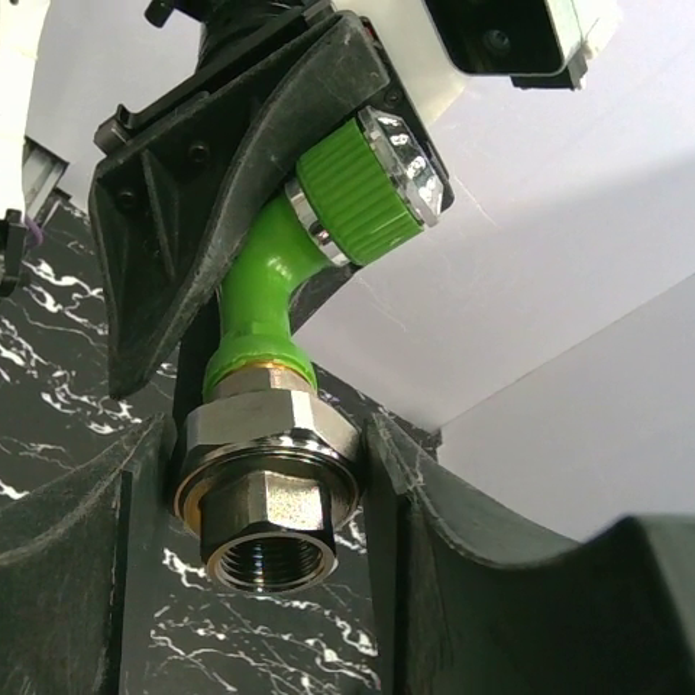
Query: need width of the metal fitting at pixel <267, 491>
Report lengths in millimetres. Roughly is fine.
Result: 35 mm
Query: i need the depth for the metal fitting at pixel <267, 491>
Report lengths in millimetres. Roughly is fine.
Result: 116 mm
